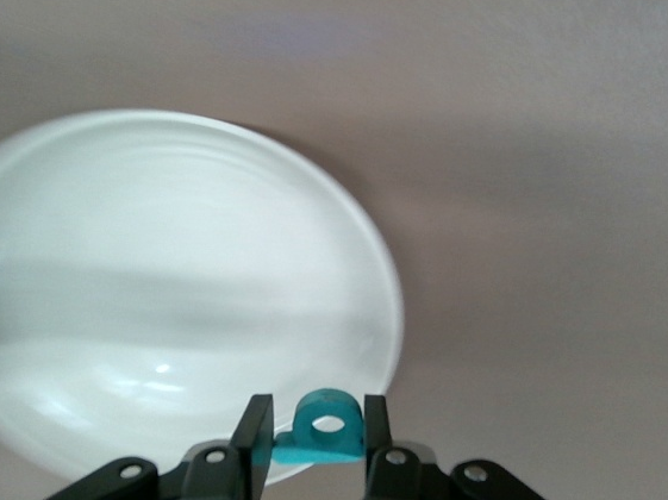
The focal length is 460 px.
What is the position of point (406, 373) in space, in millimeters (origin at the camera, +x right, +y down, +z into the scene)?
(40, 68, 251)

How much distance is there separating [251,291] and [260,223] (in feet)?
0.115

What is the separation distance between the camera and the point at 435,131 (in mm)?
201

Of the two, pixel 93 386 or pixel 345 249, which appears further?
pixel 93 386

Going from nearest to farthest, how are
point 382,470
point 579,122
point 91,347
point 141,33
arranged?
point 382,470 < point 141,33 < point 579,122 < point 91,347

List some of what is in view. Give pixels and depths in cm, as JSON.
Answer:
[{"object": "beige plate", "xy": [145, 289], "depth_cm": 21.8}]

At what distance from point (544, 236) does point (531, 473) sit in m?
0.166

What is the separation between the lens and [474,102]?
0.197 meters

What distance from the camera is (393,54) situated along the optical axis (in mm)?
188

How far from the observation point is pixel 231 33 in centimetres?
18.1

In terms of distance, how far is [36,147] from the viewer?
172 millimetres

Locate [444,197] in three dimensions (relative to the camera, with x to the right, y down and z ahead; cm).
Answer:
(5.2, -2.5, 21.3)

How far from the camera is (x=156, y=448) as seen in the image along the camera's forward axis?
250 mm

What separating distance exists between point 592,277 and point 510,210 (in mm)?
64

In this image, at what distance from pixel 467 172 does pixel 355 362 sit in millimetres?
107

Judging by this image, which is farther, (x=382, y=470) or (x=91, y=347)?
(x=91, y=347)

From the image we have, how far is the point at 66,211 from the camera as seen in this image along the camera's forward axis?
0.198 metres

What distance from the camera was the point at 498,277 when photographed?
23.2 cm
